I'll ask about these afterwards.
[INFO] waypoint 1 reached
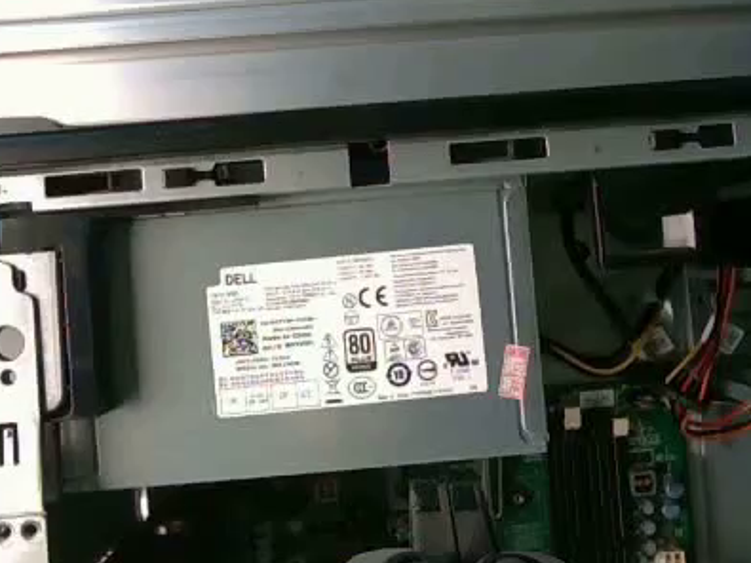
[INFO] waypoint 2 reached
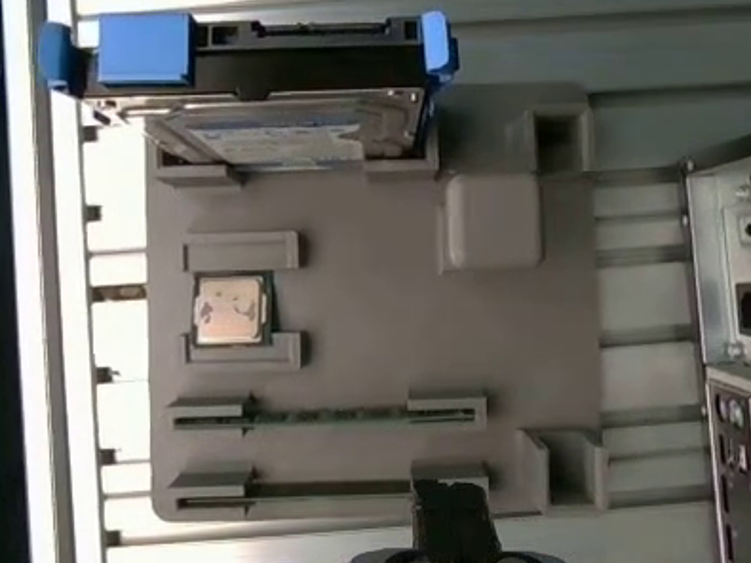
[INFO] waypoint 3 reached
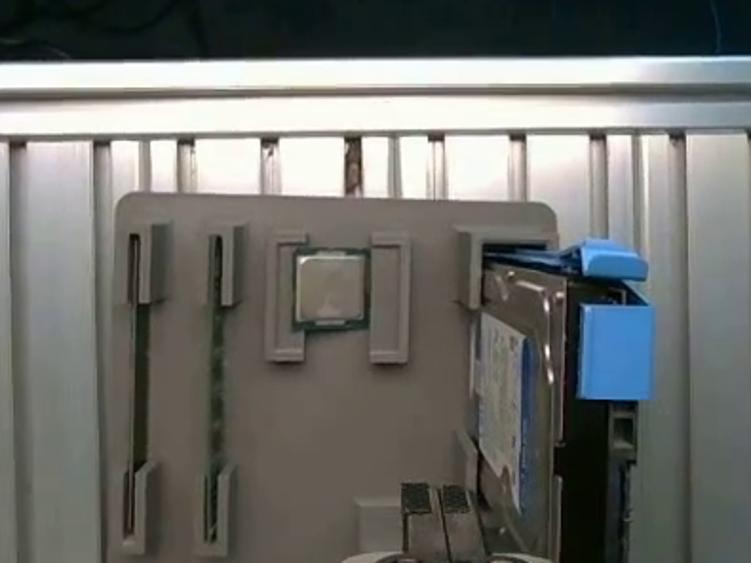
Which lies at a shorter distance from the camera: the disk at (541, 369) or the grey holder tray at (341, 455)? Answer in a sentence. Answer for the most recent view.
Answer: Between the disk at (541, 369) and the grey holder tray at (341, 455), the lens is nearest to the disk.
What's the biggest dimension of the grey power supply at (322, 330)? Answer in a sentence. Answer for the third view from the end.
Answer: The estimated length of the grey power supply at (322, 330) is 120 mm.
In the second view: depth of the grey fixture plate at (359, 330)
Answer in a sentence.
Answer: The camera depth at the grey fixture plate at (359, 330) is 364 mm.
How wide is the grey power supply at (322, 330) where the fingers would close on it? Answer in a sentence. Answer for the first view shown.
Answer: The width across the grey power supply at (322, 330) works out to 78 mm.
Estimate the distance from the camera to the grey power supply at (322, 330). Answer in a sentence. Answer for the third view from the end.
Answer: The depth of the grey power supply at (322, 330) is 214 mm.
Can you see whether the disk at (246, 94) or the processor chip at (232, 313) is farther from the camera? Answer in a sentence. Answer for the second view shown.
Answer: Measured from the camera, the farther of the disk at (246, 94) and the processor chip at (232, 313) is the processor chip.
